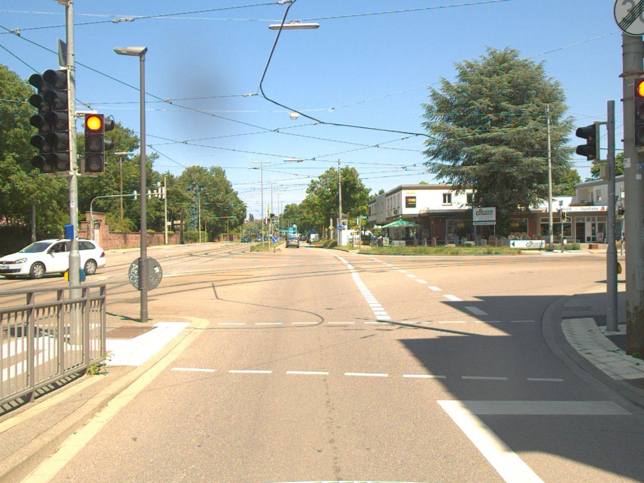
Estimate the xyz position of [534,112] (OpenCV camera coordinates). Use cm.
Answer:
(2003, -1163, 6184)

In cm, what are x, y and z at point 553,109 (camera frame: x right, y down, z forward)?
(2206, -1202, 6268)

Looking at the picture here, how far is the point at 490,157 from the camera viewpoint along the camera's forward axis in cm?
5792

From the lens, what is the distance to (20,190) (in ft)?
155

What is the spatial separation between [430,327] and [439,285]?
911 centimetres

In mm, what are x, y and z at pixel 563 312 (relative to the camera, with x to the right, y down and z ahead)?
(4685, 1313, 12730)

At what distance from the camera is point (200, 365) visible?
803 centimetres

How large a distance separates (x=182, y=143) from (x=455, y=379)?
882 inches

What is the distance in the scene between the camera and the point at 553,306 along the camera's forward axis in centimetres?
1417

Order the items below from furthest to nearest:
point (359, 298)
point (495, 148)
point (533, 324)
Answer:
point (495, 148) > point (359, 298) > point (533, 324)

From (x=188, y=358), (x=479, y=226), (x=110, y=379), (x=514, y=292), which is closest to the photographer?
(x=110, y=379)

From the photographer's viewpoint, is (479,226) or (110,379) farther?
(479,226)

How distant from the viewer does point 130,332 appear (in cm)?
1059

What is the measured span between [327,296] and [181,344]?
7.70 meters

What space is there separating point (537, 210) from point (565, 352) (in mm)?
65402

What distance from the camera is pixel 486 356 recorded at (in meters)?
8.61

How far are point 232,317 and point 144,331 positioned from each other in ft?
7.16

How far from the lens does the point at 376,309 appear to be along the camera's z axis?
1381cm

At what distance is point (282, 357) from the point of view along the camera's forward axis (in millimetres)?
8554

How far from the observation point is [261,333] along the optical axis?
1065cm

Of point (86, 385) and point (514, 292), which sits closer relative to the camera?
point (86, 385)

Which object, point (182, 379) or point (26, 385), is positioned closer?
point (26, 385)

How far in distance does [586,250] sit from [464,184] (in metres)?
13.1
